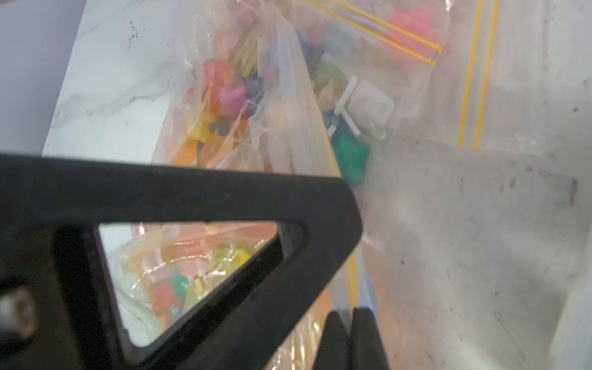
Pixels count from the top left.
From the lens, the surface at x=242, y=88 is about 19cm away.
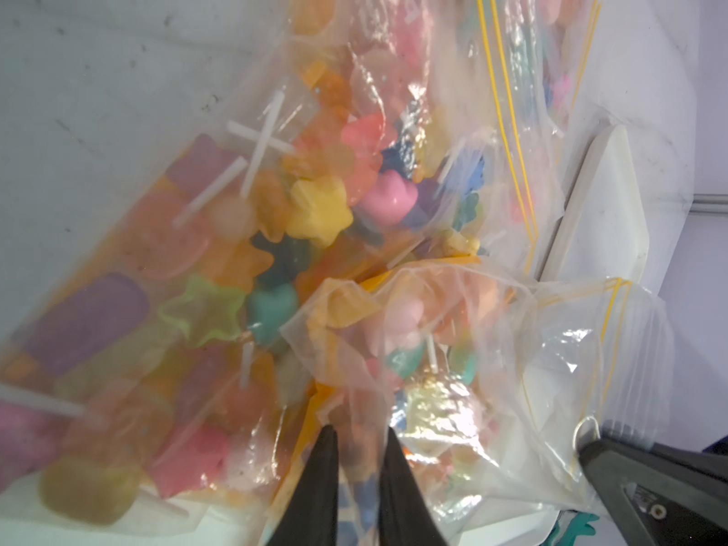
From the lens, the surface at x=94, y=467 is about 8cm away.
